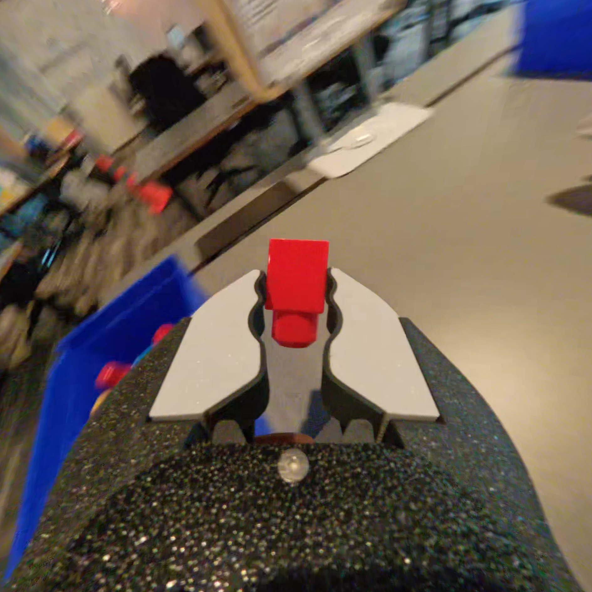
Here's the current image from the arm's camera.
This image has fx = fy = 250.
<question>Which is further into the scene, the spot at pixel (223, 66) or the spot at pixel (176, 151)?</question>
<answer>The spot at pixel (223, 66)</answer>
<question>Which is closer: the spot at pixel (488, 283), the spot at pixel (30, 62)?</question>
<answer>The spot at pixel (488, 283)</answer>
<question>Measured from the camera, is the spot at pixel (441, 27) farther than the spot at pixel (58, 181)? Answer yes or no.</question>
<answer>No</answer>
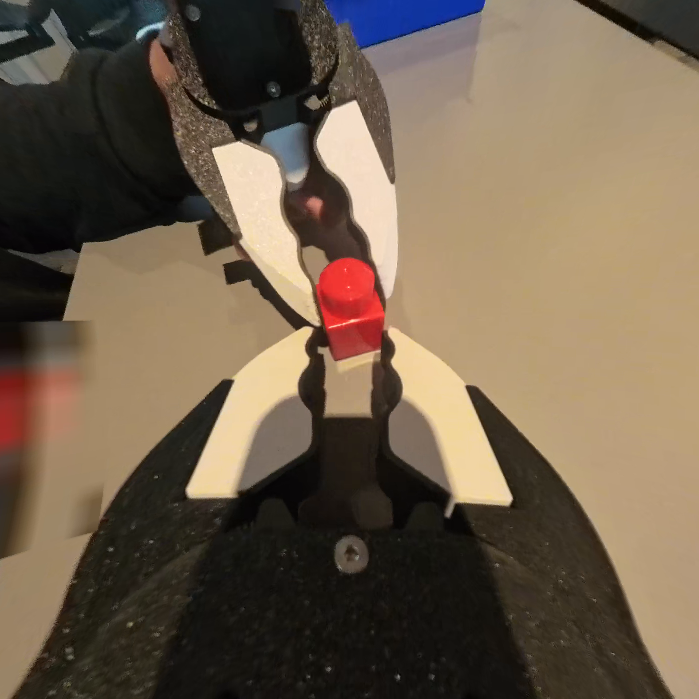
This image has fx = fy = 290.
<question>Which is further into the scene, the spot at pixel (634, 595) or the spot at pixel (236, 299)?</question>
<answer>The spot at pixel (236, 299)</answer>
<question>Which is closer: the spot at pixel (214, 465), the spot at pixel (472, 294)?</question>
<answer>The spot at pixel (214, 465)</answer>
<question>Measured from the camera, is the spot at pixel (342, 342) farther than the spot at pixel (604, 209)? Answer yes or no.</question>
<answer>No</answer>
